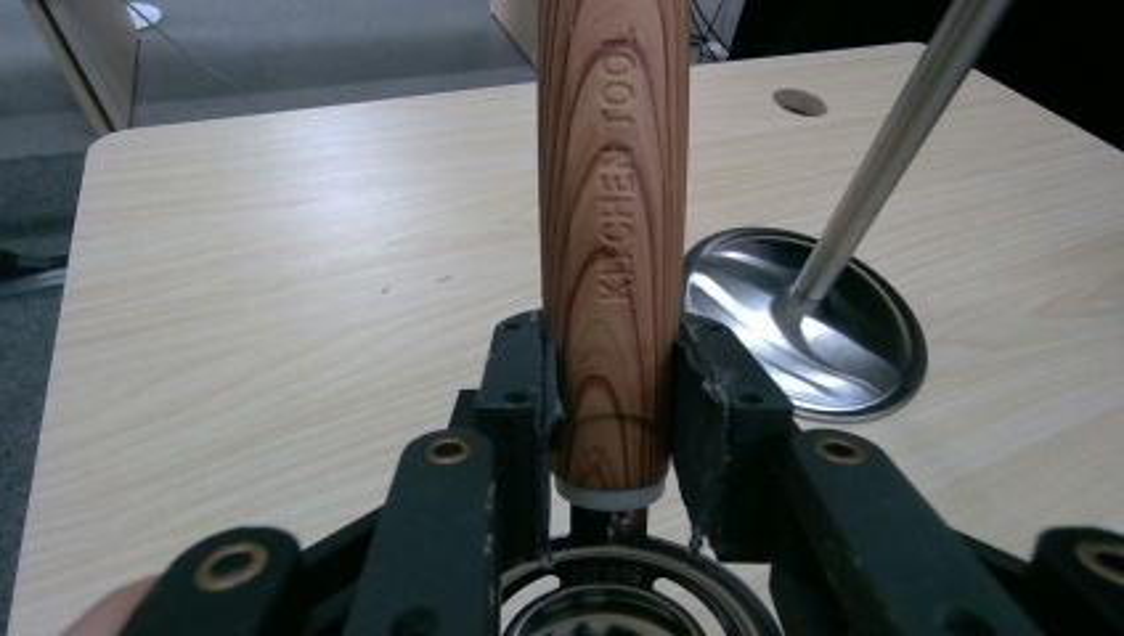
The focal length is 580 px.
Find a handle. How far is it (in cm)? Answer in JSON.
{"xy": [613, 239], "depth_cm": 9.4}
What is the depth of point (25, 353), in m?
1.09
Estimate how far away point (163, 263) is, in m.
0.32
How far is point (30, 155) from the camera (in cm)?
143.9
